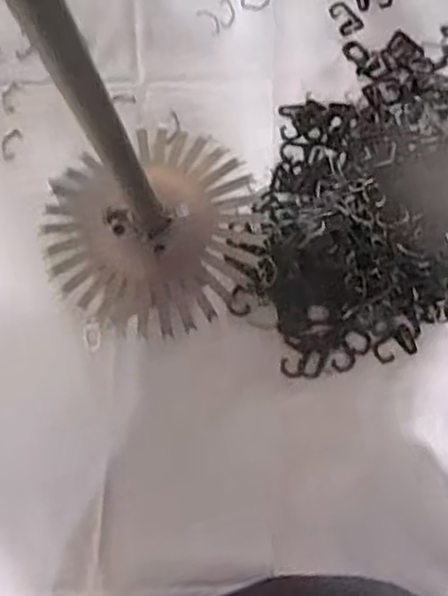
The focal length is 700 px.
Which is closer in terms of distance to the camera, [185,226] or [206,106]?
[185,226]

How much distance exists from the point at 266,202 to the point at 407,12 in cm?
29.1

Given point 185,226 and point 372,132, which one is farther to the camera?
point 372,132

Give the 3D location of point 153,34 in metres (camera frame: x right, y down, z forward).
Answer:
(-0.080, -0.302, 0.774)

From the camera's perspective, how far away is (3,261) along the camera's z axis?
2.455 ft

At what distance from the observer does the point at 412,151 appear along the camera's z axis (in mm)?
732

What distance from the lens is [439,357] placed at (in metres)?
0.701

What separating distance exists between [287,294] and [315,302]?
30mm

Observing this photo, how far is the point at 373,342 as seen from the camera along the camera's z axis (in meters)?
0.700

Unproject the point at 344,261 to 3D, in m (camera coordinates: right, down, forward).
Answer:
(0.122, -0.038, 0.702)

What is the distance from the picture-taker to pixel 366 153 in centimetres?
73.3

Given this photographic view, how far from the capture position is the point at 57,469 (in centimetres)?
70.1

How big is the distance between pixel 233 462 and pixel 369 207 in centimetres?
28.5

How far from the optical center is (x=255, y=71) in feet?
2.512

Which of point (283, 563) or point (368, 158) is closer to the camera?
point (283, 563)

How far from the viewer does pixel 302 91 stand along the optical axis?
0.755 m

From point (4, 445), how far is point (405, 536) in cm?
38.4

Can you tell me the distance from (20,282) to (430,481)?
453mm

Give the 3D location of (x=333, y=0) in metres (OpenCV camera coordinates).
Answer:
(0.128, -0.348, 0.778)

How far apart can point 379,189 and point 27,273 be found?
381 mm

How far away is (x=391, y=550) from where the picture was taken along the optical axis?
25.91 inches
